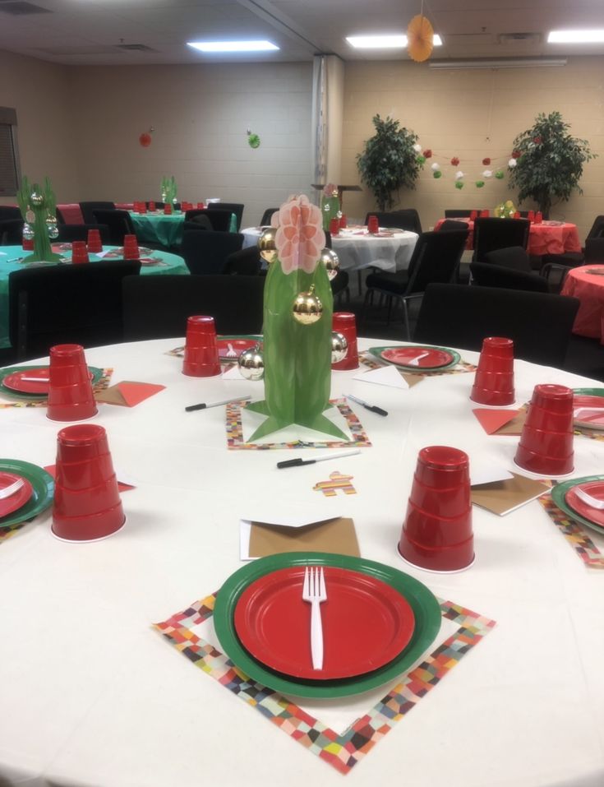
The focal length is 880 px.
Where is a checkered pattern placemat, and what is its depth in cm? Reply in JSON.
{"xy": [301, 719], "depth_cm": 76.9}
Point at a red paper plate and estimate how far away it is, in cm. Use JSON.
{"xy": [344, 622], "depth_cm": 86.9}
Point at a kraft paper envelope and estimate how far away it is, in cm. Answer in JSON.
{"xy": [304, 538], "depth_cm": 103.0}
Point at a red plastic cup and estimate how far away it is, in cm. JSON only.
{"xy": [440, 513], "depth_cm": 96.2}
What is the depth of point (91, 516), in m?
1.010
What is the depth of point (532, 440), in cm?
121.0
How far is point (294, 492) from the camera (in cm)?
114.1
